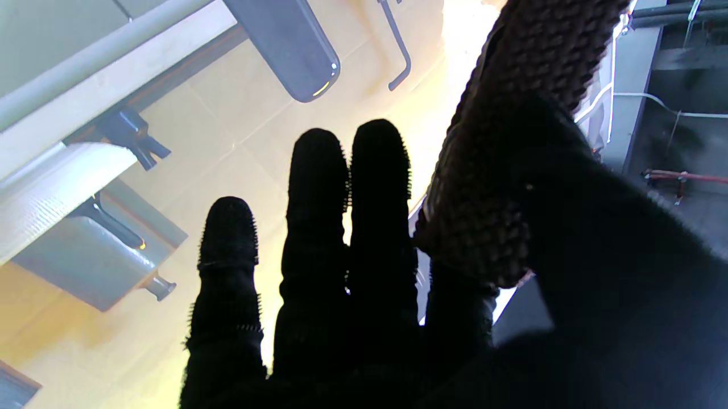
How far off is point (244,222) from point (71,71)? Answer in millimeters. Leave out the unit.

269

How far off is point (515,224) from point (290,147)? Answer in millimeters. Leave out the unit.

329

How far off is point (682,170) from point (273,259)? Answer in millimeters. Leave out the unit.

3637

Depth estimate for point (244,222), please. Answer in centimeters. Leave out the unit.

12.2

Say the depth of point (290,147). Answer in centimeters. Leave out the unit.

38.2

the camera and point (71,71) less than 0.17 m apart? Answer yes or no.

No

